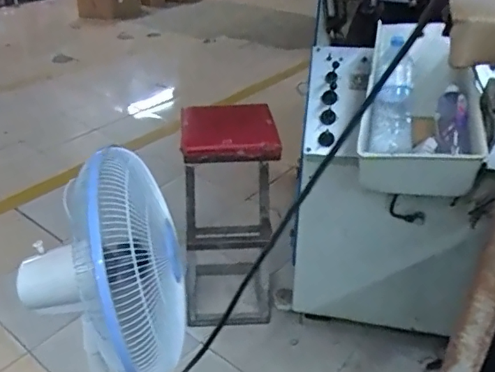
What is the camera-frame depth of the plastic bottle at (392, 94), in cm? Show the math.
Opposite edges: (393, 35), (391, 153)
Actual span across the view ≈ 28.4 cm
Span in pixels = √((393 − 391)² + (153 − 35)²) = 118 px
Focal length ≈ 490 px
Distance from the camera = focal length × actual span ÷ span in pixels = 490 × 28.4 ÷ 118 = 117.9 cm
